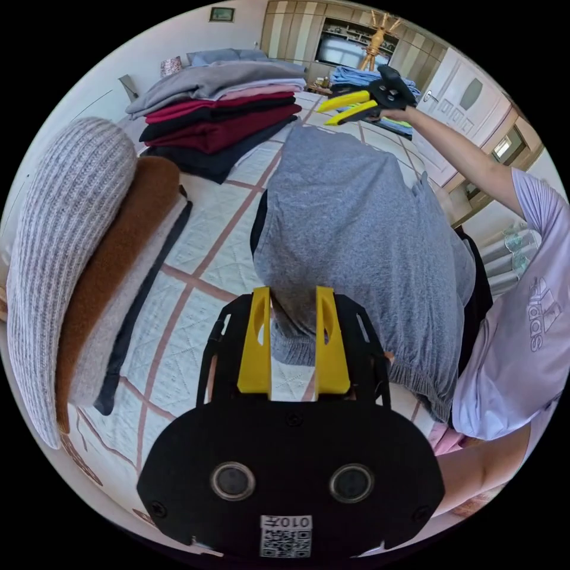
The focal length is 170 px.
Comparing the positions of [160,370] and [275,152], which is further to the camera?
[275,152]

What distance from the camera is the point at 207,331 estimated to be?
20.9 centimetres

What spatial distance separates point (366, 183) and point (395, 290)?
0.812 feet

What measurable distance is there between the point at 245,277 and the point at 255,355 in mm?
173

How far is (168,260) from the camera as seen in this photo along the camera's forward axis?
0.737 feet

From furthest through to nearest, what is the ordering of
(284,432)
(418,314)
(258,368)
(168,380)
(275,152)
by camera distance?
1. (275,152)
2. (418,314)
3. (168,380)
4. (258,368)
5. (284,432)

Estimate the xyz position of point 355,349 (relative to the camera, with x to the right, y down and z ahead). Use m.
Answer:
(0.034, 0.029, 0.076)

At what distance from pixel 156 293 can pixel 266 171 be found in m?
0.313

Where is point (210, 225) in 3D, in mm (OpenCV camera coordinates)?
(-128, -109, 249)

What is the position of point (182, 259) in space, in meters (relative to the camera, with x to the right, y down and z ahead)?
(-0.164, -0.050, 0.229)

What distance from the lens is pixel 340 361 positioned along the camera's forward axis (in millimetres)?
71

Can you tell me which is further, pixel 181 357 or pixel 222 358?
pixel 181 357

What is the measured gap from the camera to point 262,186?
28.4 cm

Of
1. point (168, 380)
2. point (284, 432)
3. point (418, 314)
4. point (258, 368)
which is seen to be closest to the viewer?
point (284, 432)

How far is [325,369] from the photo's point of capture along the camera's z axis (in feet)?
0.226

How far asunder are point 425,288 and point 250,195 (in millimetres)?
371

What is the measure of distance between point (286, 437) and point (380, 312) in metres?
0.241

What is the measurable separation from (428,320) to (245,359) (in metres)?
0.318

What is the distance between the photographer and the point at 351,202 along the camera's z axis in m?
0.277

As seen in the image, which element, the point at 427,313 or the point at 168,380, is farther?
the point at 427,313

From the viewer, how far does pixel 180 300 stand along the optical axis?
0.213 metres

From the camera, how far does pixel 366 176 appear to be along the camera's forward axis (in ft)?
1.017

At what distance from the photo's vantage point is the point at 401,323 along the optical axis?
226 millimetres
